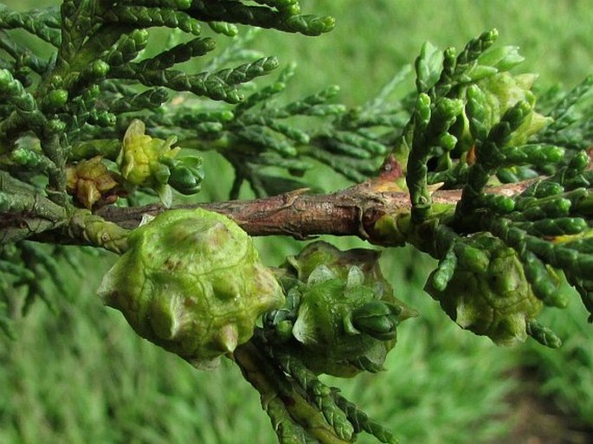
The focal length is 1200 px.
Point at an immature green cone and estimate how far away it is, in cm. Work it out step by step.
Pixel: (192, 285)
Edges: (114, 266), (279, 305)
Size in pixels = √((279 − 114)² + (305 − 266)²) = 170 px
Physical size ≈ 1.3 cm
Distance from the camera = focal length × physical size ÷ size in pixels = 1200 × 1.3 ÷ 170 = 9.2 cm
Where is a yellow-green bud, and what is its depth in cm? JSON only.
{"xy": [144, 156], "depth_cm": 10.3}
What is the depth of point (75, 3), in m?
0.100
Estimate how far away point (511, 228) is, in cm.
9.3
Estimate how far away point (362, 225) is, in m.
0.104
